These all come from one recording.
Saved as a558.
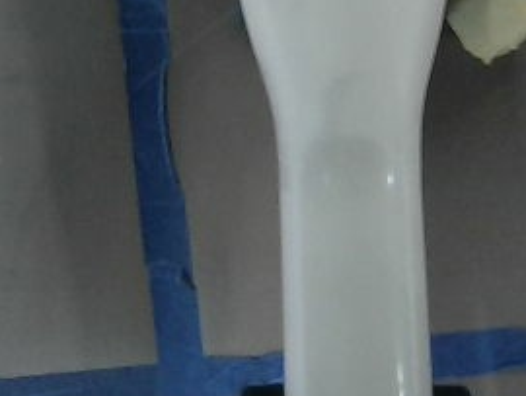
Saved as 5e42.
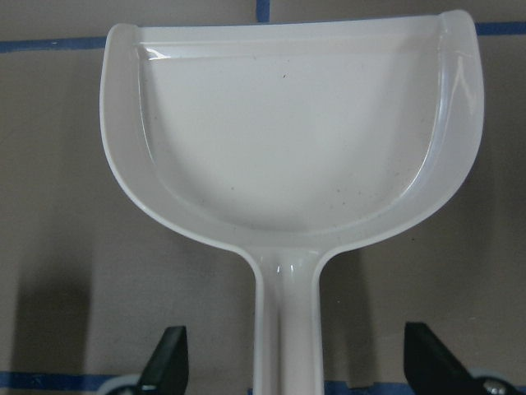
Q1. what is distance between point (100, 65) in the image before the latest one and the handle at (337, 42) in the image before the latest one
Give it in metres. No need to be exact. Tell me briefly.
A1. Best guess: 0.07 meters.

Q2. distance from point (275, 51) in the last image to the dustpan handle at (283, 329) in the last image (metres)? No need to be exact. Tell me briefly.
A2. 0.17 meters or so.

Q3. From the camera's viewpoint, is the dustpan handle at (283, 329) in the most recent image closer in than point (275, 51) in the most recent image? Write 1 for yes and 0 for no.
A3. 1

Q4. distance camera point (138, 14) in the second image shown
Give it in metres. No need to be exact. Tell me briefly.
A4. Maybe 0.26 meters.

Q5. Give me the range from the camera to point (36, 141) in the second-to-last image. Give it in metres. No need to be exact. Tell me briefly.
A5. I'd estimate 0.20 meters.

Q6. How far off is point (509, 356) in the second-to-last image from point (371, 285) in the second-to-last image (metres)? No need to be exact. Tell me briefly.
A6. roughly 0.08 meters

